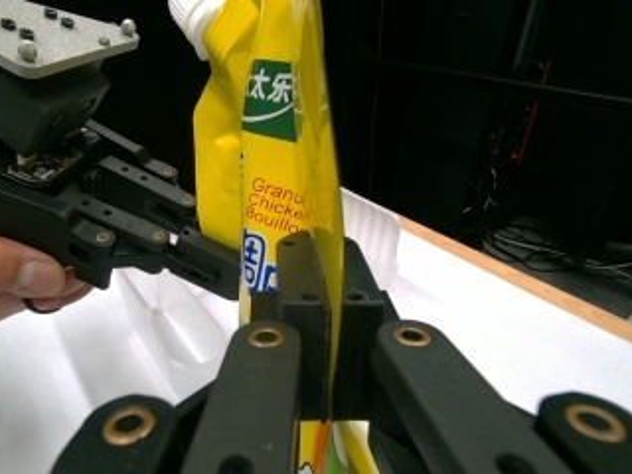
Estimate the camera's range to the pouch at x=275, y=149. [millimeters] 105 mm
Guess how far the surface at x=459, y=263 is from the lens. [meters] 0.510 m
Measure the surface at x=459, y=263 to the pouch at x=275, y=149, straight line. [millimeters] 443 mm
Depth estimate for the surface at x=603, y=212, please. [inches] 65.3 in
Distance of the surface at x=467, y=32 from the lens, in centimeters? 144.0 cm
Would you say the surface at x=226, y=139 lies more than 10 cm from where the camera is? yes
